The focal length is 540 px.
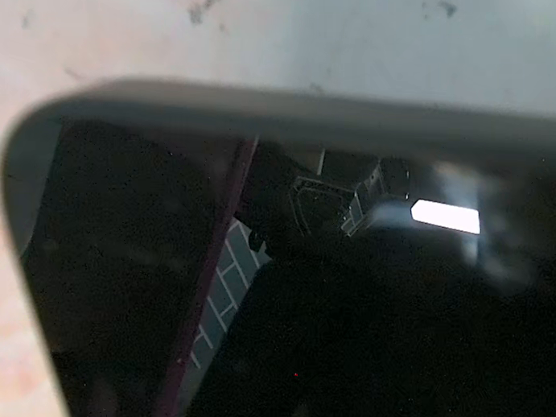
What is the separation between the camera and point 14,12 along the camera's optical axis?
90 millimetres

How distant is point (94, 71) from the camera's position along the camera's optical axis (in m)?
0.09

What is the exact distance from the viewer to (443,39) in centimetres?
7.8

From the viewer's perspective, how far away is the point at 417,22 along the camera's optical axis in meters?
0.08

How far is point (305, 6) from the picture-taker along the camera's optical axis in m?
0.08

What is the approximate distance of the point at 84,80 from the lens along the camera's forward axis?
0.295 feet

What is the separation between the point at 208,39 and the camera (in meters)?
0.09

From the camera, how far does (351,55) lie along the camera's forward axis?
0.266 feet

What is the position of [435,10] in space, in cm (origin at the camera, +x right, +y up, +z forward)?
(2.4, 2.7, 7.7)

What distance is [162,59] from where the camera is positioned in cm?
8.7
